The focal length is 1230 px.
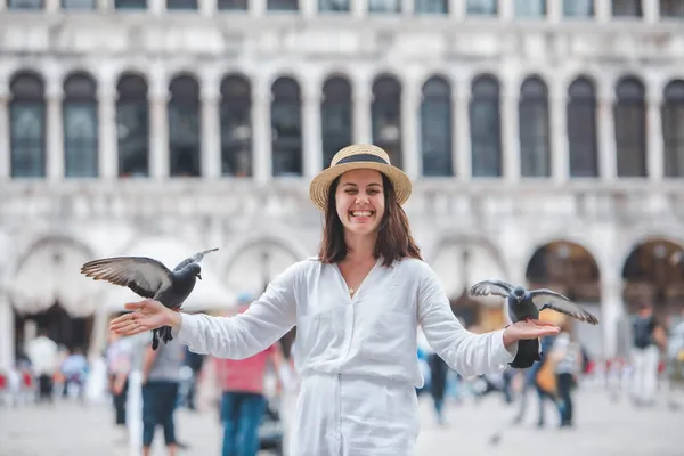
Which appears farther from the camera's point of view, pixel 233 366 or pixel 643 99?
pixel 643 99

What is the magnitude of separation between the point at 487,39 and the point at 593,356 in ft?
26.0

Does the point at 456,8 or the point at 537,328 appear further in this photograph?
the point at 456,8

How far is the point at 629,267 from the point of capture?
99.0 feet

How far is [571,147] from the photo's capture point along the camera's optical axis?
29938 mm

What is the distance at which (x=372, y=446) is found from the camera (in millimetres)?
4039

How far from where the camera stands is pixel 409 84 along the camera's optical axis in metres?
29.2

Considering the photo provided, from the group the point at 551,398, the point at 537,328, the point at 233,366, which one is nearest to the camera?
the point at 537,328

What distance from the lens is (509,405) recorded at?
70.0 feet

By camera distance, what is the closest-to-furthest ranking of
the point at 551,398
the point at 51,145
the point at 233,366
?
the point at 233,366 < the point at 551,398 < the point at 51,145

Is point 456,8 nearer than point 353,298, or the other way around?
point 353,298

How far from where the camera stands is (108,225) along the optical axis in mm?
28234

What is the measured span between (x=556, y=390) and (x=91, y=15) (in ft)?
54.9

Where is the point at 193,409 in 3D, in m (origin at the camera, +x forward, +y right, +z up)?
(20.41, -2.46, -3.01)

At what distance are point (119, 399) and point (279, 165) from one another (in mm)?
16741

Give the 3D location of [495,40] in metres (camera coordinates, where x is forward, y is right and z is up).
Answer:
(29.59, 3.68, 4.50)

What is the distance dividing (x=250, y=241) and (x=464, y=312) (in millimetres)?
5503

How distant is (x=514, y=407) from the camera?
20.9m

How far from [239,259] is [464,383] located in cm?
648

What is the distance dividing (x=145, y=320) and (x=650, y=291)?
27.3m

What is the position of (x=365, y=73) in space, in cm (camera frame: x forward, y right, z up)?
(2903, 55, 363)

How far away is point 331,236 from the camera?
4383 millimetres

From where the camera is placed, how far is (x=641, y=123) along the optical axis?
30.2 metres
